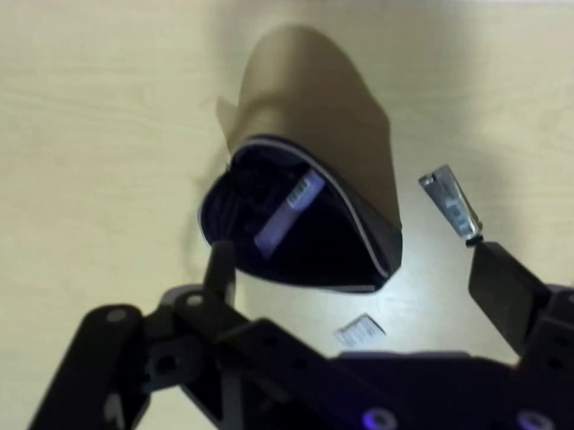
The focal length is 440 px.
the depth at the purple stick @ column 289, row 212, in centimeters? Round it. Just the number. 40
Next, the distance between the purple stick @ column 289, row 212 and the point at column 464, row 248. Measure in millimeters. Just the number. 179
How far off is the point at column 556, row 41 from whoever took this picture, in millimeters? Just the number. 357
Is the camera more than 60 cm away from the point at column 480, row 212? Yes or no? No
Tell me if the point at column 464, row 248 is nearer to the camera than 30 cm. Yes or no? No
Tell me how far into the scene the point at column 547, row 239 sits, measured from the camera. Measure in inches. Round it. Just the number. 16
